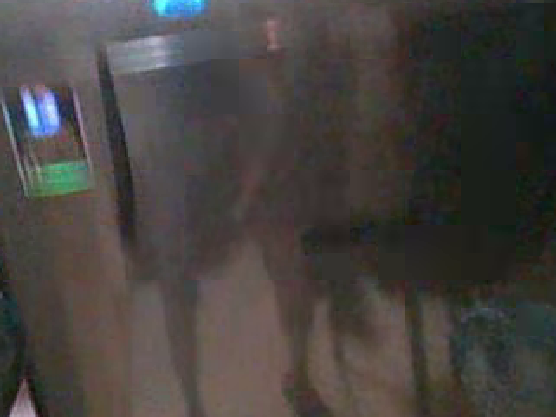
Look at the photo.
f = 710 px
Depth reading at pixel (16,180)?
About 422 mm.
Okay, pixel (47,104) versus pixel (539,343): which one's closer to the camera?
Pixel (539,343).
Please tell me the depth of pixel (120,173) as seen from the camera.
About 436 mm.
